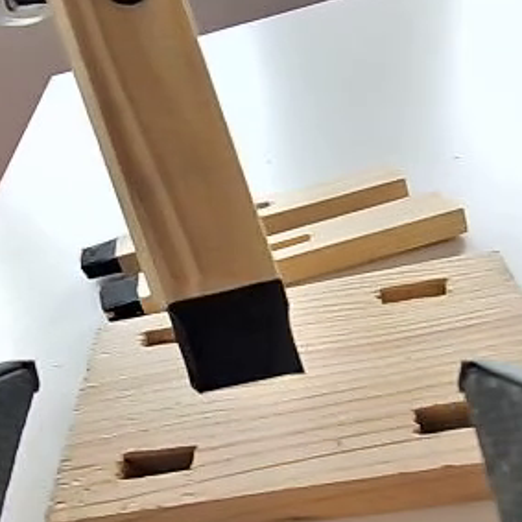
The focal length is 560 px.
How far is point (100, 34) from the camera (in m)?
0.148
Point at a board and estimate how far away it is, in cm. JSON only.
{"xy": [358, 434], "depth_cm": 24.2}
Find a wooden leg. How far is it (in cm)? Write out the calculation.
Pixel: (141, 72)
Edges: (99, 143), (216, 102)
Apparent size = √((216 - 99)² + (143 - 102)²) = 124 px
Real size ≈ 3.4 cm
Depth = focal length × real size / apparent size = 560 × 3.4 / 124 = 15.4 cm
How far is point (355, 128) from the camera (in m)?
0.505
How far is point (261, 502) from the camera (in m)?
0.234
